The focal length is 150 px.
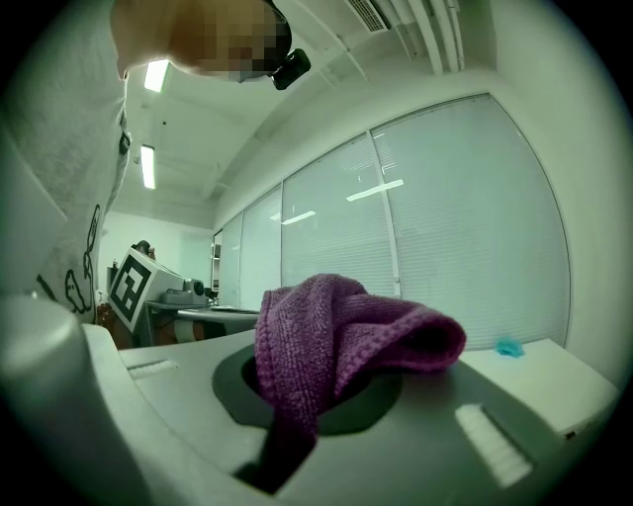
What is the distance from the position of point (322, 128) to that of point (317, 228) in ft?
3.950

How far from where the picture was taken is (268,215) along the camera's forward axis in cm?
191.1

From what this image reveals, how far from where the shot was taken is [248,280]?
203.2cm

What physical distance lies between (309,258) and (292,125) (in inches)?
80.62

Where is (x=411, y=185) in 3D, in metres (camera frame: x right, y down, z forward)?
(0.646, -0.407, 0.845)

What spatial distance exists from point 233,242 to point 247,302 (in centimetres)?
120.4

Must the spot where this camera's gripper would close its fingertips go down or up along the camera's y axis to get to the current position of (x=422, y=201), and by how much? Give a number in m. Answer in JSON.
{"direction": "up", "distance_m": 0.340}

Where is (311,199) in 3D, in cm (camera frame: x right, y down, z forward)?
(-3.5, -47.1, 143.7)

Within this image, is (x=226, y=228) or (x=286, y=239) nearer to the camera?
(x=286, y=239)

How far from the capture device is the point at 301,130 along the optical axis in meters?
1.708

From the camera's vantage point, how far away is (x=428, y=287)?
725 mm

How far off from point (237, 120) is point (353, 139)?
190.0 centimetres

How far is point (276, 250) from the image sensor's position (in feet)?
5.535

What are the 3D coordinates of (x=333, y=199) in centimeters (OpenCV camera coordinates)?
(16.8, -41.5, 126.0)

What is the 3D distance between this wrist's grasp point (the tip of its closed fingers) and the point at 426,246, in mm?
939

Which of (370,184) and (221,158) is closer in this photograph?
(370,184)

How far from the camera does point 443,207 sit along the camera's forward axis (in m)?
0.710

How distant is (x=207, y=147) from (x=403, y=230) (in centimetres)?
329.6

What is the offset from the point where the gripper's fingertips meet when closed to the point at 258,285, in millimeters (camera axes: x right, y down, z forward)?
(-720, 449, 1732)

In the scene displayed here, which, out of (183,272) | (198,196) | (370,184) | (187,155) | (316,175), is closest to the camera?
(370,184)

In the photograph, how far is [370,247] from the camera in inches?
39.48

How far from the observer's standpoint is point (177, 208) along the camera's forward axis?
3035 millimetres

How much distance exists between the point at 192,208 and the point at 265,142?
279.6 centimetres

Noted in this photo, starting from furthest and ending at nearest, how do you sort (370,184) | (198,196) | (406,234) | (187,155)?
(198,196)
(187,155)
(370,184)
(406,234)

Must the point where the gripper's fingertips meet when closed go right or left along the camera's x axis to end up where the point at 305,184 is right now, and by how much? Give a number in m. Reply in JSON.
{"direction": "left", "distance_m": 0.094}

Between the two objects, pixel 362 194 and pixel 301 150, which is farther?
pixel 301 150

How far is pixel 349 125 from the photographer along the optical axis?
1.223 metres
